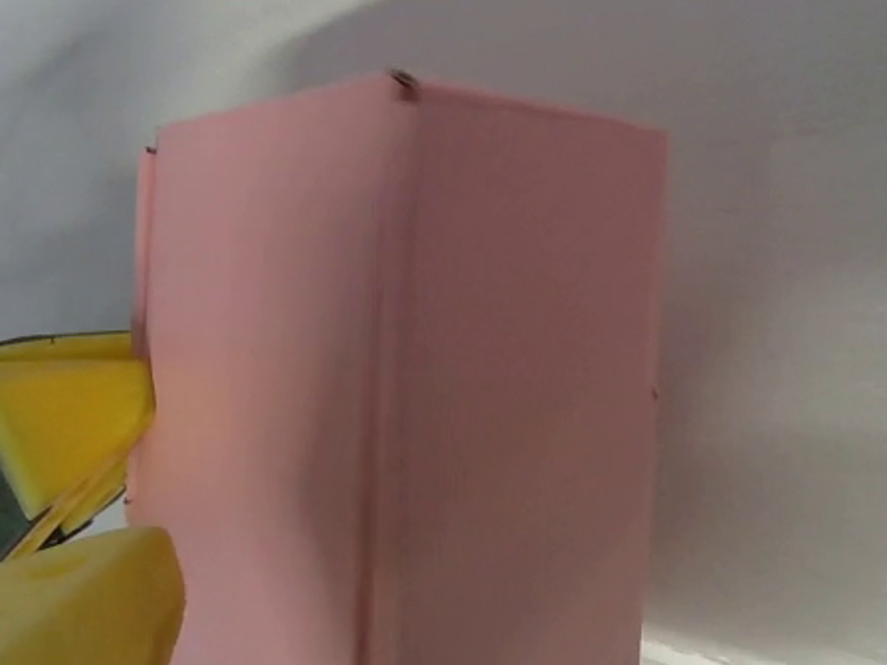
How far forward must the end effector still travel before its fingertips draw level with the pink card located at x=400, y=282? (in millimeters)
around 11 millimeters

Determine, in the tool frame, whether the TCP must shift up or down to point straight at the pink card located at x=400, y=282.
up

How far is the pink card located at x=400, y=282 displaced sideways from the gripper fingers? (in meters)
0.015 meters left

